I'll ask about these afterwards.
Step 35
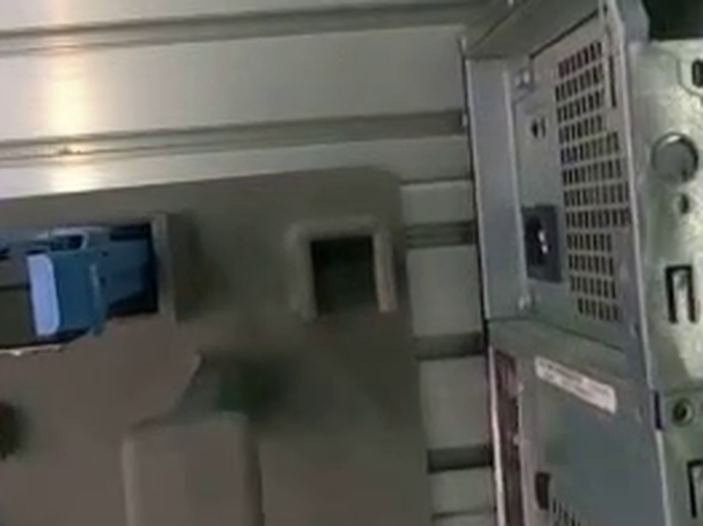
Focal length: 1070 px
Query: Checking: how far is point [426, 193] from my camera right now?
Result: Approximately 382 mm
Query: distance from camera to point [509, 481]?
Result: Approximately 366 mm
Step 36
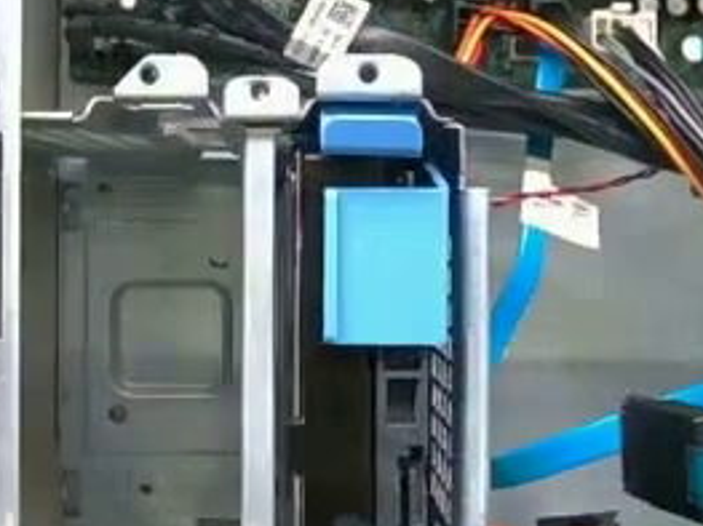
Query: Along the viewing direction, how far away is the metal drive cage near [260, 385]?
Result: Approximately 179 mm
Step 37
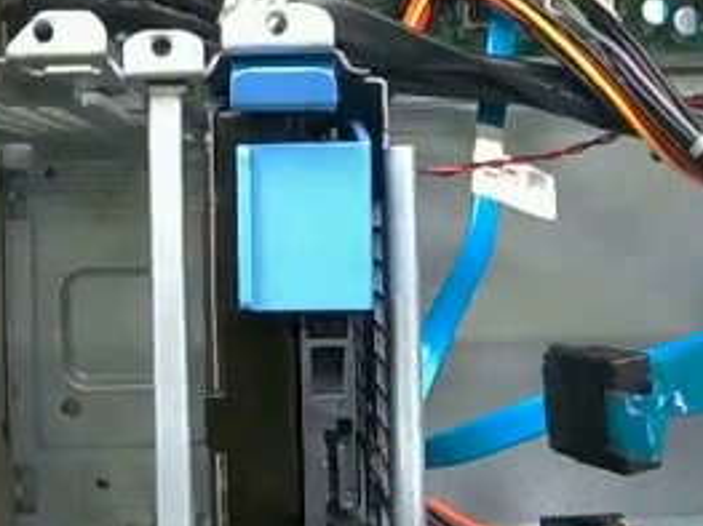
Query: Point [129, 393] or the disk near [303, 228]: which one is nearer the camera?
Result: The disk near [303, 228]
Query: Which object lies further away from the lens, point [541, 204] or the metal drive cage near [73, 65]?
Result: Point [541, 204]
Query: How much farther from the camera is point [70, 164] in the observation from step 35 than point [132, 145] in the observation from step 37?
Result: 62 mm
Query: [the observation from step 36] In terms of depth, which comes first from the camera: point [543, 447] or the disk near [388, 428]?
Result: The disk near [388, 428]
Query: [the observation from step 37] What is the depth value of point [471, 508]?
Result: Approximately 330 mm
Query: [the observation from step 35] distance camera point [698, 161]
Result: Approximately 212 mm
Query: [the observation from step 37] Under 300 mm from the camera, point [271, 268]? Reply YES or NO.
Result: YES
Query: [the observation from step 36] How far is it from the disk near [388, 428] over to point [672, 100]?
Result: Approximately 135 mm
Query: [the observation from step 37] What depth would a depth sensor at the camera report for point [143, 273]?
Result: Approximately 316 mm
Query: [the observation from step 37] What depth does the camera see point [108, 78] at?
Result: Approximately 171 mm
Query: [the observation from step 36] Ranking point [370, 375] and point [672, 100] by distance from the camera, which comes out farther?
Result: Point [672, 100]
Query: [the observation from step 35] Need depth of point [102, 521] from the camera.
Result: Approximately 369 mm
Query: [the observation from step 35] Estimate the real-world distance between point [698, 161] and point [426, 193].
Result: Approximately 175 mm
